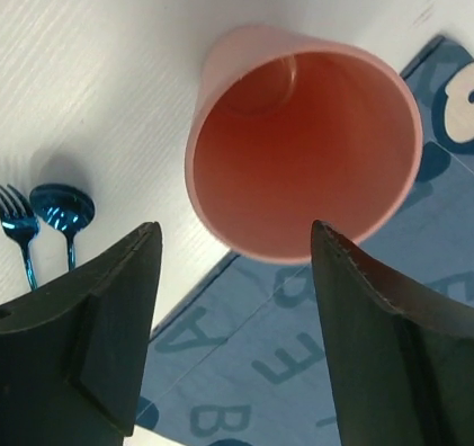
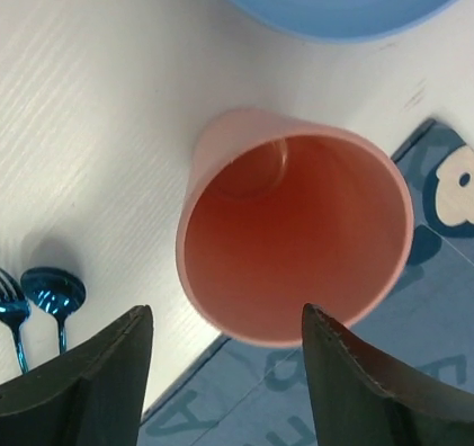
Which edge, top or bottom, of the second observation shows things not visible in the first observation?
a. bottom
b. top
b
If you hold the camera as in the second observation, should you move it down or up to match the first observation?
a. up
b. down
b
